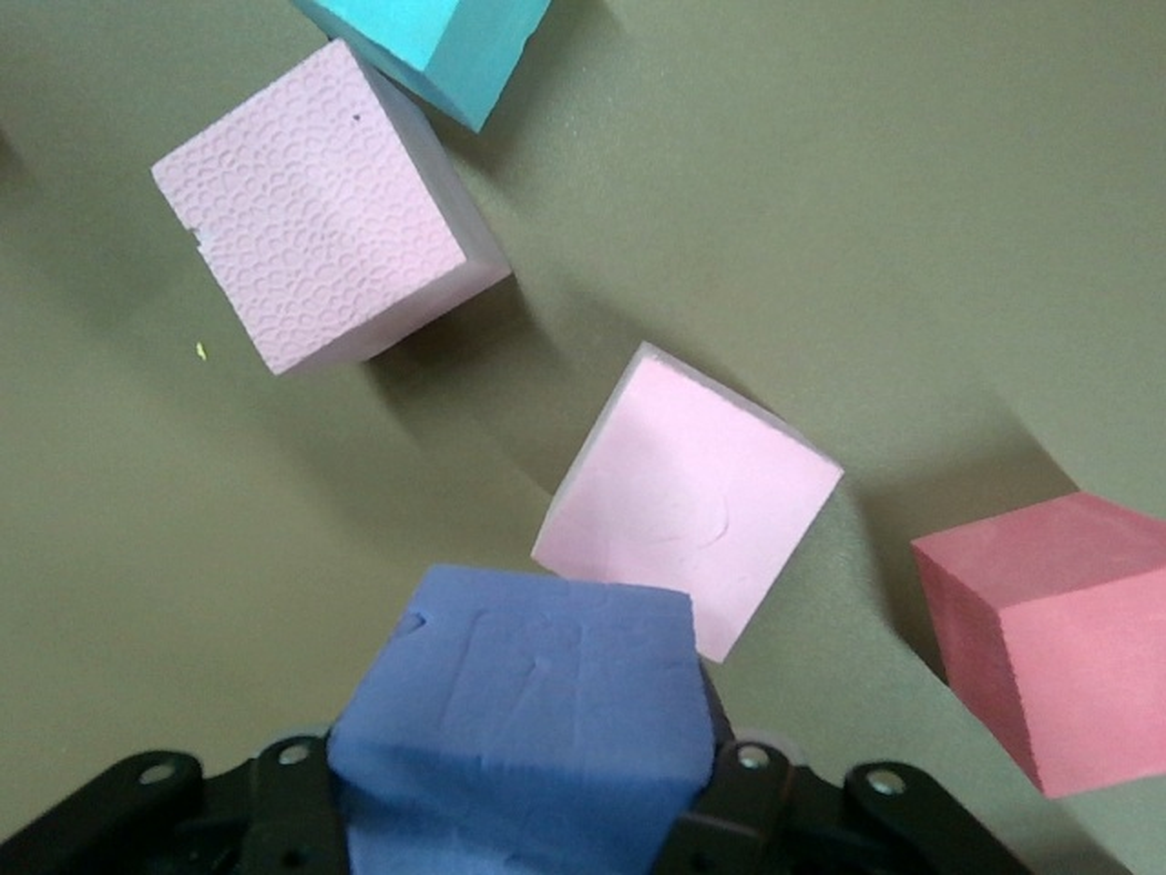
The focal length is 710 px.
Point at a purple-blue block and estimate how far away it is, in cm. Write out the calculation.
Position in the image: (523, 730)
Endpoints: (337, 720), (709, 720)
Size in pixels = 709 − 337 = 372 px
Actual size ≈ 6.1 cm
Distance = focal length × actual size / size in pixels = 710 × 6.1 / 372 = 11.6 cm
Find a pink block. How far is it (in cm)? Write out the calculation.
Position in the image: (689, 493)
Endpoints: (584, 448), (785, 562)
Size in pixels = √((785 − 584)² + (562 − 448)²) = 231 px
Actual size ≈ 6.1 cm
Distance = focal length × actual size / size in pixels = 710 × 6.1 / 231 = 18.7 cm
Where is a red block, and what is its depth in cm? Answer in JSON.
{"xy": [1046, 593], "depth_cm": 18.5}
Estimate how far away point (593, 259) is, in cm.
23.2
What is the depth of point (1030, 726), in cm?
19.0
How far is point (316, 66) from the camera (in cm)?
16.7
